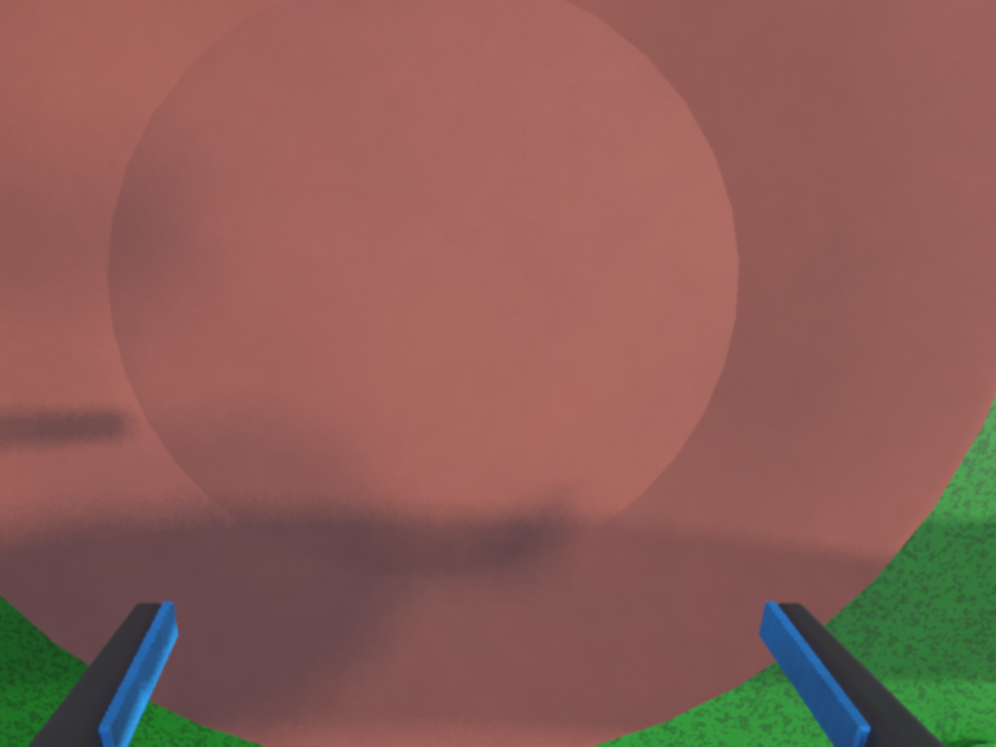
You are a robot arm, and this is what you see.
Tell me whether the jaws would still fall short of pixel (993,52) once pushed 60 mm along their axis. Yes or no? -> No.
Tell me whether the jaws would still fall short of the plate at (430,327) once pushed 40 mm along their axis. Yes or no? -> Yes.
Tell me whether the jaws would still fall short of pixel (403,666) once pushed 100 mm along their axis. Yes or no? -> No.
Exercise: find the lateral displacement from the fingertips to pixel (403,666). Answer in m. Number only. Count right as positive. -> -0.012
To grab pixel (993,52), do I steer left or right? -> right
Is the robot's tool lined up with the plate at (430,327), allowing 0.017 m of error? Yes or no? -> No.
